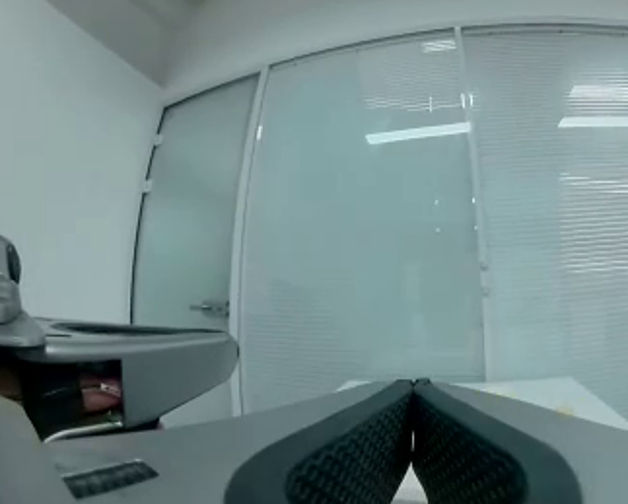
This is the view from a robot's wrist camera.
From where the picture was taken, point (541, 94) is about 0.86 meters away.
The segment joining point (228, 397) and point (339, 230) has a length of 0.90 meters.
Point (339, 230) appears at a camera distance of 1.19 meters.
